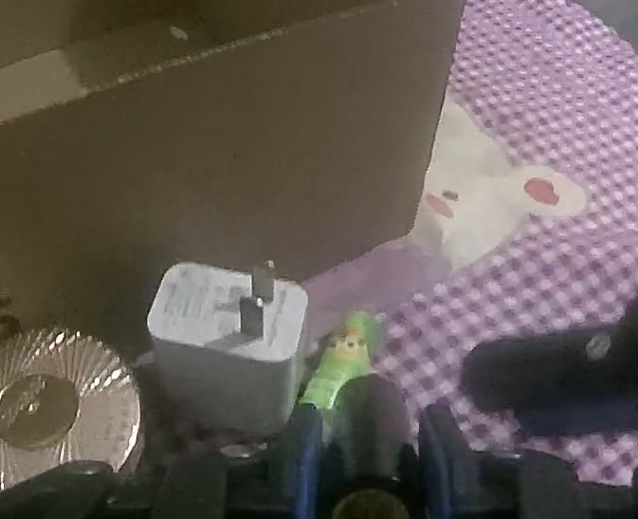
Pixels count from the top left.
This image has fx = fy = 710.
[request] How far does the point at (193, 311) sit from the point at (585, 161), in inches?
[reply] around 8.6 inches
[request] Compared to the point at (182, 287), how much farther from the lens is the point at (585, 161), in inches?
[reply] around 4.8 inches
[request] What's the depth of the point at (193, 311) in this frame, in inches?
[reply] around 8.0 inches
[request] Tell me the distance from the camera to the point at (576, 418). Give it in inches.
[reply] around 6.1 inches
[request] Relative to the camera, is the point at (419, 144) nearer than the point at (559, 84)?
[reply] yes
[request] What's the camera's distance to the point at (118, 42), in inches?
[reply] around 14.7 inches
